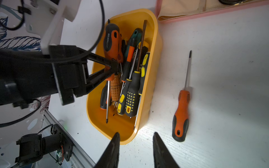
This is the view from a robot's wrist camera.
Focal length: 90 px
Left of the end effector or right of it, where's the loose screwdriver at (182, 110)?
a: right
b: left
a
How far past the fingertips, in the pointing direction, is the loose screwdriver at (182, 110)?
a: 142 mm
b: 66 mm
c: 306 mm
b
